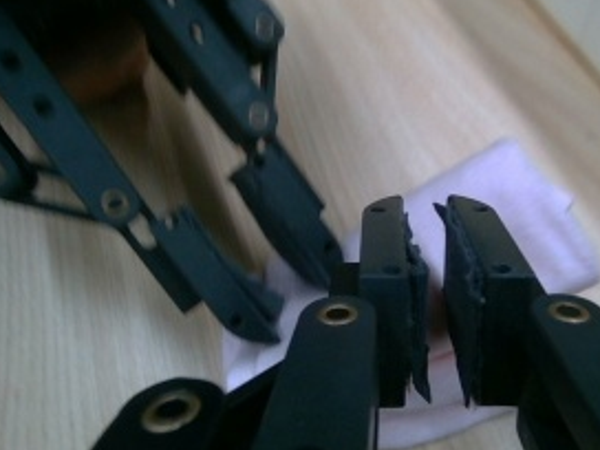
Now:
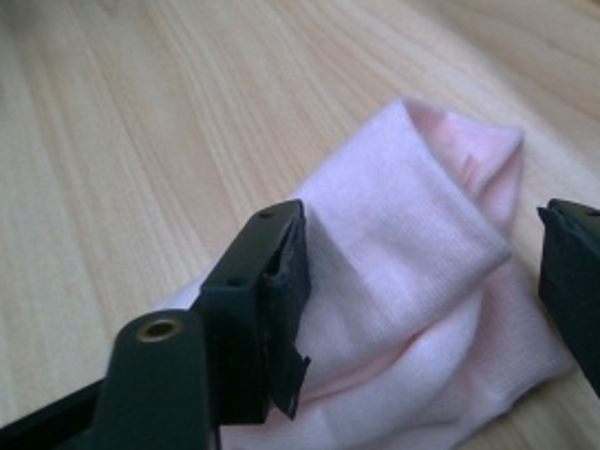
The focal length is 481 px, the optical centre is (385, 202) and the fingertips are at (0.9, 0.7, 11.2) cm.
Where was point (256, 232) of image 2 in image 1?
[380, 226]
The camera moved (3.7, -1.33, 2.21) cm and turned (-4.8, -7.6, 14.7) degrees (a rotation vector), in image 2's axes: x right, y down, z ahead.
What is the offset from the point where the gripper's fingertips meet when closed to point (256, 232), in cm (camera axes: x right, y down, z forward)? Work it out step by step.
In image 1: (380, 226)
Lens distortion: small
Corrected for the turn = (380, 226) rotated by (4.8, 7.6, -14.7) degrees = (445, 178)
Disparity in x = 445 - 256 = 189 px
Pixels from centre = 445 - 385 = 60 px
Depth = (focal length * move right - pixels from centre * move ahead) / disparity = (481 * 3.7 - 60 * 2.21) / 189 = (1779.7 - 132.6) / 189 = 1647.1 / 189 = 8.7 cm
Right of the camera = (x - centre x) * depth / focal length = (256 - 385) * 8.7 / 481 = -2.3 cm
Down from the camera = (y - centre y) * depth / focal length = (232 - 202) * 8.7 / 481 = 0.5 cm
Offset = (right, down, depth) - fingertips = (-2.3, 0.5, 8.7) - (0.9, 0.7, 11.2) = (-3.2, -0.2, -2.5) cm
If I closed now, would that point be between the fingertips? maybe
